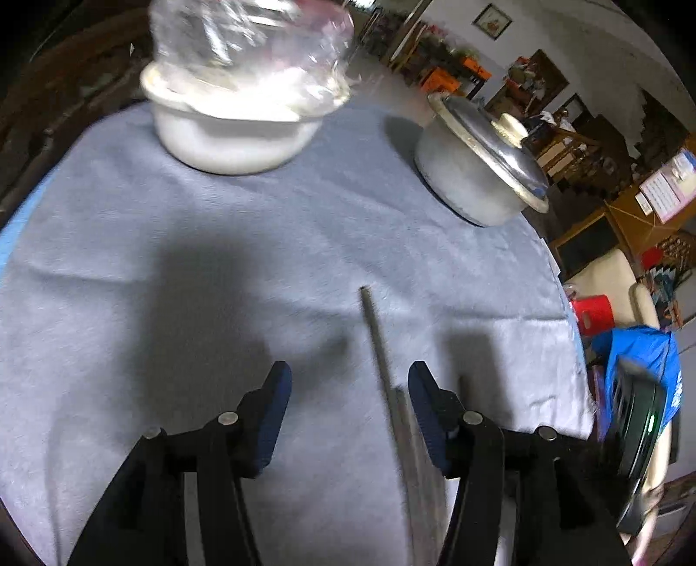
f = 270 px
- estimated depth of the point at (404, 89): 244 cm
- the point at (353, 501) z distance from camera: 12 cm
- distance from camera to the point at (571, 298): 127 cm
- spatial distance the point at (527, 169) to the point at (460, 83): 403 cm
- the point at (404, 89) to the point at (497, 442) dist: 356 cm
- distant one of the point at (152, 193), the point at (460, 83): the point at (460, 83)
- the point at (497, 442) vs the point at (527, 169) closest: the point at (497, 442)
